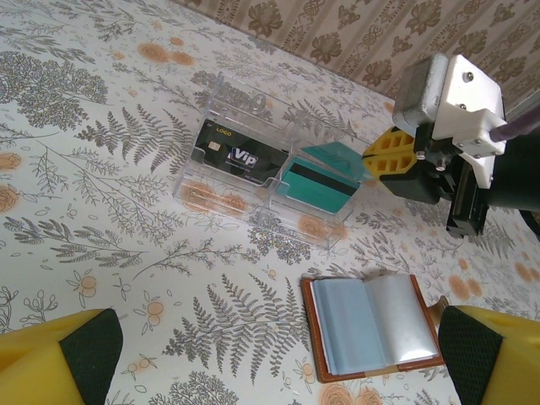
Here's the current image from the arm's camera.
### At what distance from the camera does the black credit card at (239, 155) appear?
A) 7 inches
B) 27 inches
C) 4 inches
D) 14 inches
D)

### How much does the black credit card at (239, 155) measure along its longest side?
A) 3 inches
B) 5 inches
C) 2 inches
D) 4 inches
D)

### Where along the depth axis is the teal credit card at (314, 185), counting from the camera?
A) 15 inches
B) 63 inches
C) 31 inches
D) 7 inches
A)

